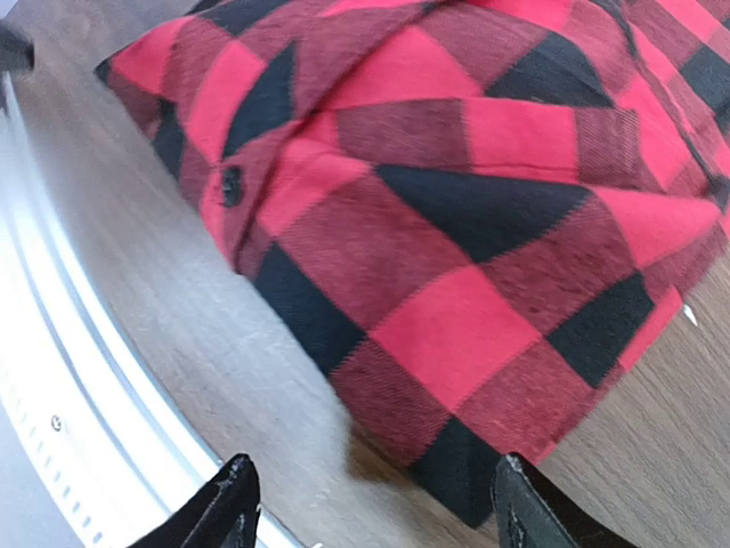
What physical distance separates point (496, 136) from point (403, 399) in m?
0.09

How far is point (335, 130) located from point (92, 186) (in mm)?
162

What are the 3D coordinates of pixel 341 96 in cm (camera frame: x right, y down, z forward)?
(-0.9, -5.4, 11.2)

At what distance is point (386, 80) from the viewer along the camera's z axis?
11.2cm

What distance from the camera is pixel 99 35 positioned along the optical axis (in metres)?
0.20

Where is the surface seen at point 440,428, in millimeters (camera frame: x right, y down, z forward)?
(23, 51, 118)

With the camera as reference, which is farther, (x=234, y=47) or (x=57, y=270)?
(x=57, y=270)

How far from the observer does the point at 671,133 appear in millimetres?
118

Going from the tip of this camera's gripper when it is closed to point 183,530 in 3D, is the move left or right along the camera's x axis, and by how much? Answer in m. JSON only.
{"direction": "left", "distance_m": 0.037}

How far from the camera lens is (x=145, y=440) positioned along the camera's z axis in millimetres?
151

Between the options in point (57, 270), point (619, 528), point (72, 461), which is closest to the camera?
point (619, 528)

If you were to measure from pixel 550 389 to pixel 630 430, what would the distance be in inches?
1.91

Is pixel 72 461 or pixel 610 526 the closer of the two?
pixel 610 526

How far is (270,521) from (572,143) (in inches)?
7.39

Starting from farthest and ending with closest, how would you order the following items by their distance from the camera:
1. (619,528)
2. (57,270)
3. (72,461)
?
(57,270)
(72,461)
(619,528)

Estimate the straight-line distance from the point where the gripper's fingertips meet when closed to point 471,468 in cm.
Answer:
4.3

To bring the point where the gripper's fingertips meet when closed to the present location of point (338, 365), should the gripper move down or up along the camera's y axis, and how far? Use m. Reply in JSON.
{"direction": "up", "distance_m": 0.025}

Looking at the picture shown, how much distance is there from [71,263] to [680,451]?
317 millimetres

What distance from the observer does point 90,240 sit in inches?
6.80

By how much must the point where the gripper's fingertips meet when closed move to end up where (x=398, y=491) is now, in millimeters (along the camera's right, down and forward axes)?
(9, 30, 40)

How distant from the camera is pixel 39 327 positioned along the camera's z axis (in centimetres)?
17.1

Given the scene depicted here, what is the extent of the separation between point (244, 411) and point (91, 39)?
29.5cm

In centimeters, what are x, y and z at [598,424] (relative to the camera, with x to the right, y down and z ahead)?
(8.8, 5.9, 12.4)

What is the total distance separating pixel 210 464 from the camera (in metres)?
0.14

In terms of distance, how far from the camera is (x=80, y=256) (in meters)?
0.17

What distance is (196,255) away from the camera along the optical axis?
159 millimetres

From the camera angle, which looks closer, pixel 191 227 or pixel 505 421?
pixel 505 421
